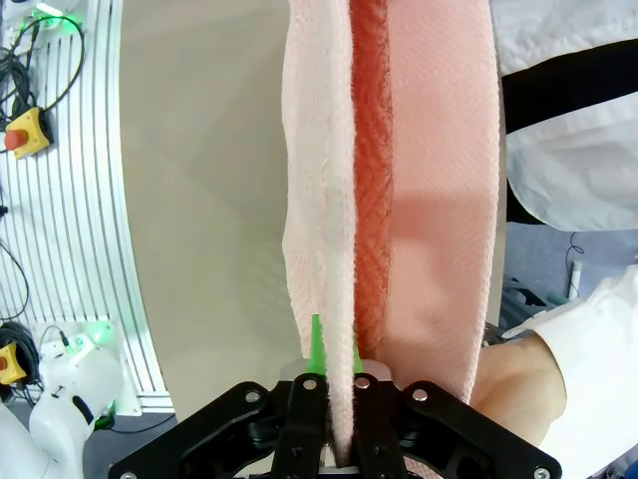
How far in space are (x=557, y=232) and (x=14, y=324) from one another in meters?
2.220

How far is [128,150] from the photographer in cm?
46.3

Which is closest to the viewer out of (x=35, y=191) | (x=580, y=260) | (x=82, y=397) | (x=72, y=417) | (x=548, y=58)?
(x=548, y=58)

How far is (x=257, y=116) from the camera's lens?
474mm

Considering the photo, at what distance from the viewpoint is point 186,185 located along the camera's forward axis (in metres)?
0.481

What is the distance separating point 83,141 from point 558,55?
0.819 meters

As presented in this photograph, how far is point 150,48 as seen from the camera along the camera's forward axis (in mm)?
428

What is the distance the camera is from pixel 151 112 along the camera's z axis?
45.5 cm

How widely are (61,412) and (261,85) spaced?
614 millimetres

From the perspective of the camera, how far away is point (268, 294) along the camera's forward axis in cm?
53.2

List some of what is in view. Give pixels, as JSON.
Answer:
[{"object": "towel", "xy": [439, 200]}]

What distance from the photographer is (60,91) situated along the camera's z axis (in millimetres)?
532

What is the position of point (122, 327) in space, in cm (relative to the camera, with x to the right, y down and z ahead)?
(-40.7, 16.7, 65.0)

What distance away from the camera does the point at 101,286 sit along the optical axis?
627mm

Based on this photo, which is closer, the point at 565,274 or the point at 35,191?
the point at 35,191

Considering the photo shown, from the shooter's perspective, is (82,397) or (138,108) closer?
(138,108)

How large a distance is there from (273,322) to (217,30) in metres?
0.444

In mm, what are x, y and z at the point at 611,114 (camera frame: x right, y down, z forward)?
(349, -158, 309)
